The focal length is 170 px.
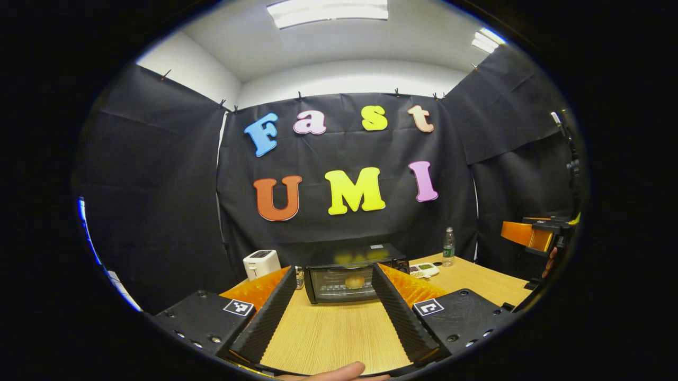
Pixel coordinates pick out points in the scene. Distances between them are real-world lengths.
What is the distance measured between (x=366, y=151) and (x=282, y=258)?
895mm

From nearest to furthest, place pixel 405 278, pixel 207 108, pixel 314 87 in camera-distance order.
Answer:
pixel 405 278, pixel 207 108, pixel 314 87

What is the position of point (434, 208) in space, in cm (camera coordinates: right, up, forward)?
(59.8, -9.5, 91.2)

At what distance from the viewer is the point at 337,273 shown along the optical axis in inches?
17.78

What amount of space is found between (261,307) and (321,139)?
3.454 feet

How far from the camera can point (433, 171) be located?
93.8 centimetres

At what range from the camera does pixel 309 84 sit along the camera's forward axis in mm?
1244

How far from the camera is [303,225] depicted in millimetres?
916

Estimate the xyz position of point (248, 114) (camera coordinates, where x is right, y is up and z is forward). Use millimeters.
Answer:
(-650, 678, 997)

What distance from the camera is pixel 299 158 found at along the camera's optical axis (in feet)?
3.253

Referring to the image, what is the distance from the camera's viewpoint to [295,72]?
130.1 cm

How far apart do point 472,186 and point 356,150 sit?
839 millimetres

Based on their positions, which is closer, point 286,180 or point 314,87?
point 286,180

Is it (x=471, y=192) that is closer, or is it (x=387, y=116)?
(x=471, y=192)

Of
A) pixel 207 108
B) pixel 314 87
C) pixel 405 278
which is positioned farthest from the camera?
pixel 314 87

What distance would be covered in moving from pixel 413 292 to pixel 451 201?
1.052m

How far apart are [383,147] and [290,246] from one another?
2.937ft

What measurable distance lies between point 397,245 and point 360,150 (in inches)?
27.03

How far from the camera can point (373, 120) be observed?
3.449 ft

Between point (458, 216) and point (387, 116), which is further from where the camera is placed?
point (387, 116)

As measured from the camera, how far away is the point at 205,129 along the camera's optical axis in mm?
771

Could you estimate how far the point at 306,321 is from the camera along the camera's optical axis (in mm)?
360

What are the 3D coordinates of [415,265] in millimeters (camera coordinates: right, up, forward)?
(359, -371, 652)
